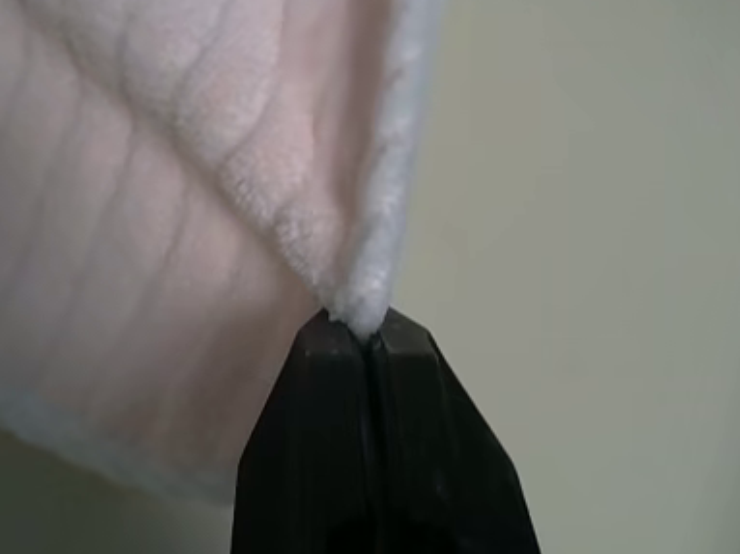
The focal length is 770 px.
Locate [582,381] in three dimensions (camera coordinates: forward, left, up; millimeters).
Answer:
(202, -53, -26)

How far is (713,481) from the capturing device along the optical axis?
0.709 feet

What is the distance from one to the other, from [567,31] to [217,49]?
9.0 cm

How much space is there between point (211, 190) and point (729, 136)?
13.9cm

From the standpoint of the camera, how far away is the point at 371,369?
0.417ft

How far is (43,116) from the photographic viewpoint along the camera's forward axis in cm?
16.9

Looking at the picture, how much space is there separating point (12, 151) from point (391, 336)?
10.2 cm

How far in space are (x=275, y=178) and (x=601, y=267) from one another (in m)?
0.090

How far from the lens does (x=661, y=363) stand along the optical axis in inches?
8.24

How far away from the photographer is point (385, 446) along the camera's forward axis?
4.36 inches

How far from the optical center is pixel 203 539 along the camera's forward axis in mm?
172

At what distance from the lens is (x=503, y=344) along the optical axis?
19.4cm

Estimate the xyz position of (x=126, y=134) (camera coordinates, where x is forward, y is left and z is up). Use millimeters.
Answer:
(174, 58, 34)

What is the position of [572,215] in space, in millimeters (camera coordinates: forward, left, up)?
(199, -51, 16)

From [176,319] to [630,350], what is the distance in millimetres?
116

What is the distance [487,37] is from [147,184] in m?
0.091

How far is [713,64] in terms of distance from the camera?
0.211m

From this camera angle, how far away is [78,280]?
6.96 inches
